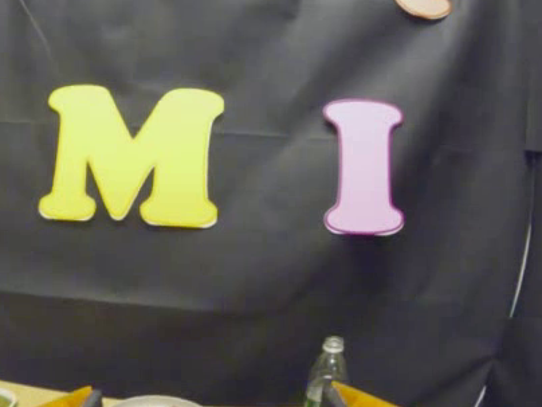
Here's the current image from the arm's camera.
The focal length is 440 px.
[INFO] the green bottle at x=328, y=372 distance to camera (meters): 0.600
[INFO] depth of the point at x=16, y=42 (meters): 0.735
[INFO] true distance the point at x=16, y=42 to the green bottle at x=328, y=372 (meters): 0.930
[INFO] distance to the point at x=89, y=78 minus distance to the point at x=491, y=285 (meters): -0.135
